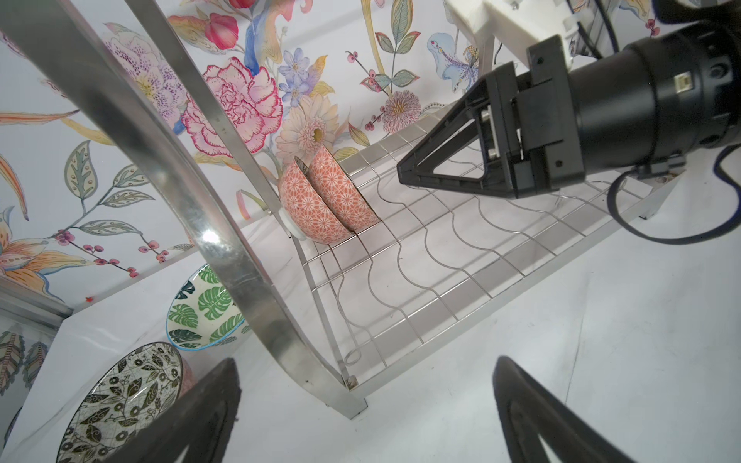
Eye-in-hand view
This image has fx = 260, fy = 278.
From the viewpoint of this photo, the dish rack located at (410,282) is 32 cm away.
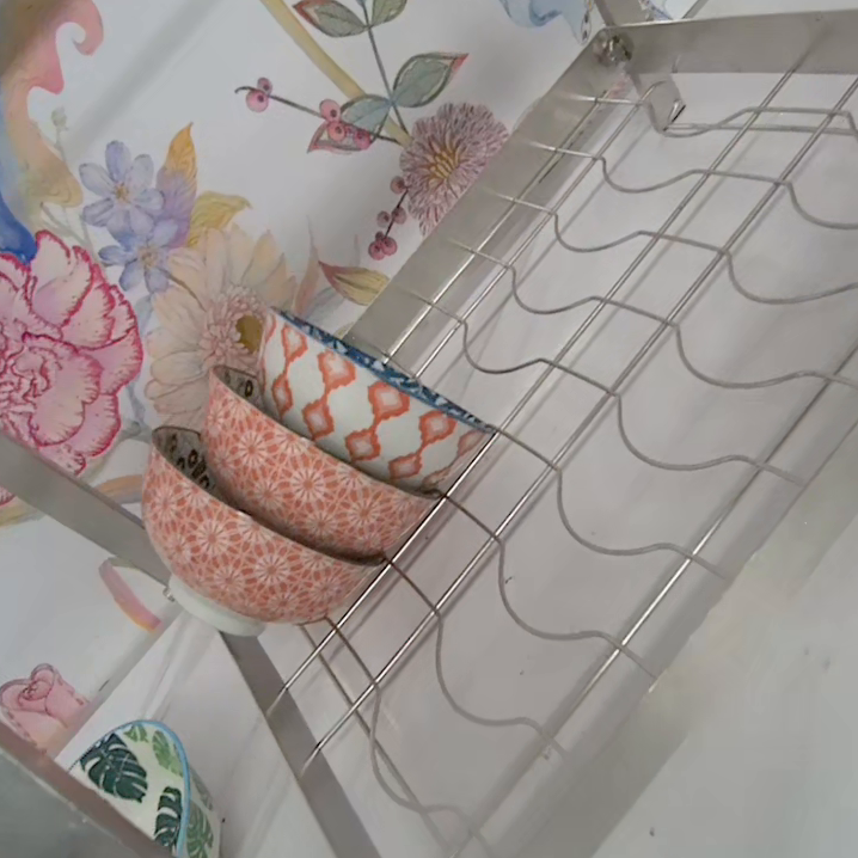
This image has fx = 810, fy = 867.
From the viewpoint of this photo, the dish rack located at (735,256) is 39 cm away.
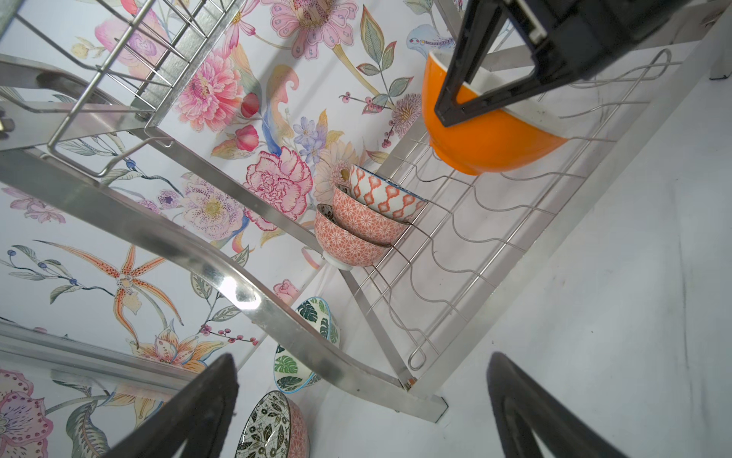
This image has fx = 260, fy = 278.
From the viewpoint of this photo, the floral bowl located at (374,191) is 31 cm away.
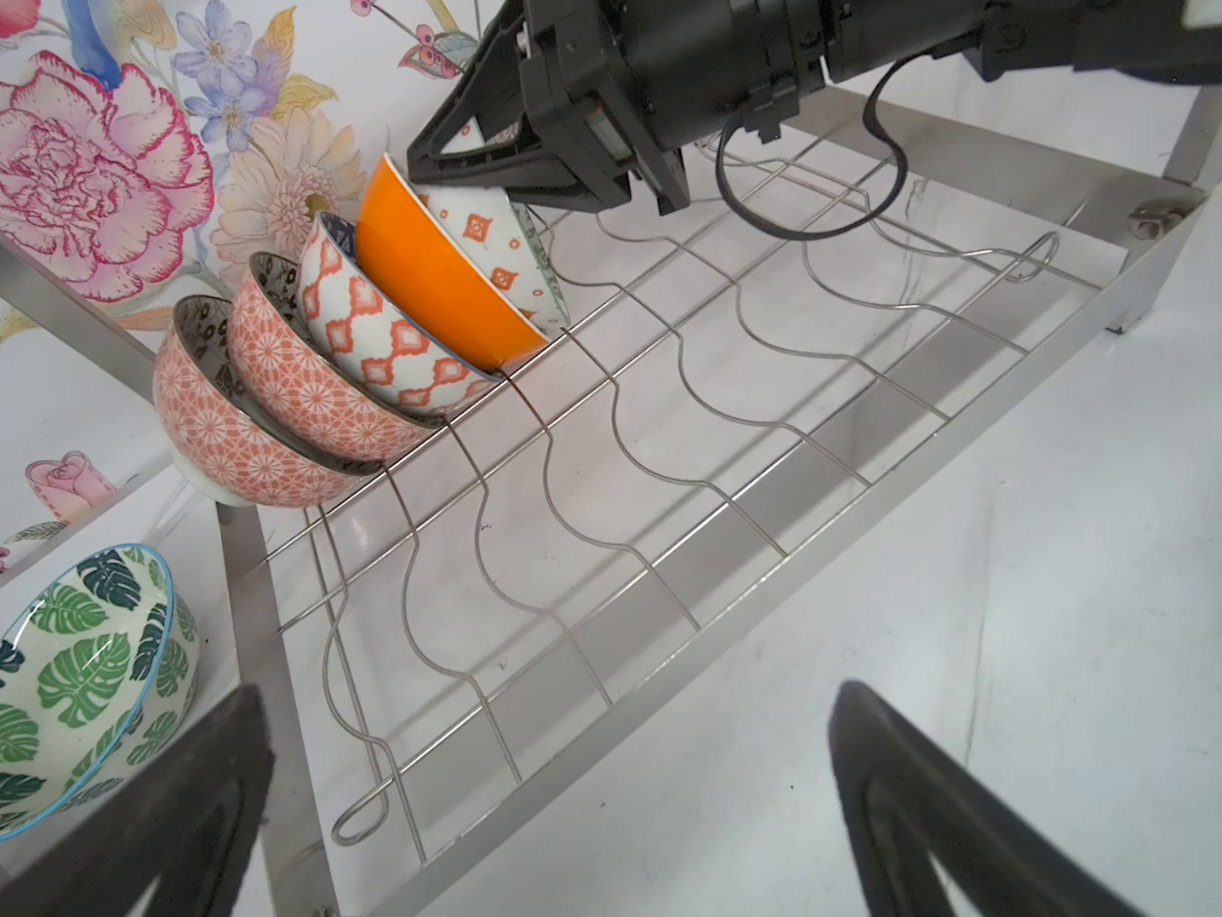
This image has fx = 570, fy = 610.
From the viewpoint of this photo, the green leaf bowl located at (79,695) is 31 cm away.
